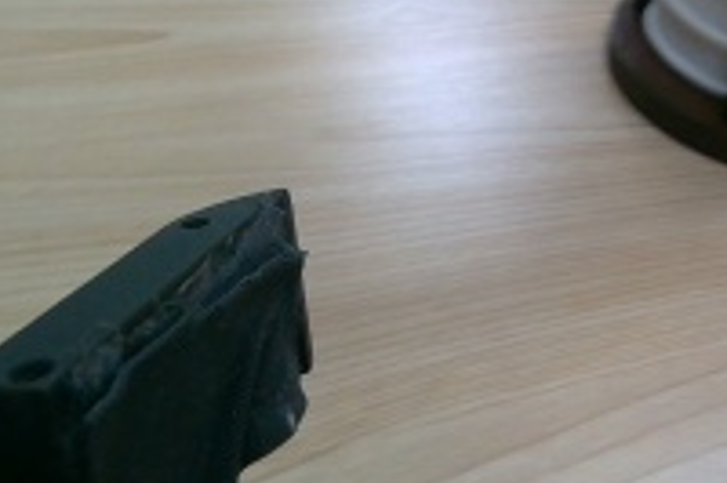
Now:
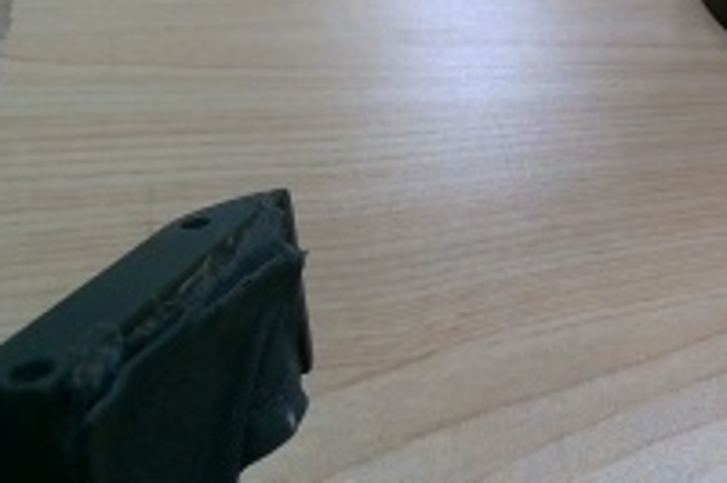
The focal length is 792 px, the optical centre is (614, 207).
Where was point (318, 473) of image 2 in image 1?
out of view
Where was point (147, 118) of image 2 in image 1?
[75, 230]
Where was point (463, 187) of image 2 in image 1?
[374, 281]
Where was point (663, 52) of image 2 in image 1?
[572, 135]
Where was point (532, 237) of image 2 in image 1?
[437, 327]
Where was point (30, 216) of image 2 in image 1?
out of view
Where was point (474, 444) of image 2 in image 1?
out of view
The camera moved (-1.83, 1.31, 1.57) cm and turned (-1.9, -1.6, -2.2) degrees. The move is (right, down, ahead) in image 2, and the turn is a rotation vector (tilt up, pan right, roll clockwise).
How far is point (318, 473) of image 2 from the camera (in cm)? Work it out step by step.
In image 1: out of view, so can't triangulate
Depth ~ 11.8 cm
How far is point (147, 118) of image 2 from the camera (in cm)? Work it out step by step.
In image 1: (75, 230)
Lens distortion: small
With the camera's turn undone = (75, 230) rotated by (1.9, 1.6, 2.2) degrees = (107, 184)
Disparity in y = 184 - 118 = 66 px
Pixels from centre = 184 - 207 = -23 px
Depth = (focal length * move down - pixels from centre * move ahead) / disparity = (792 * 1.31 - (-23) * 1.57) / 66 = (1037.52 - (-36.11)) / 66 = 1073.63 / 66 = 16.3 cm
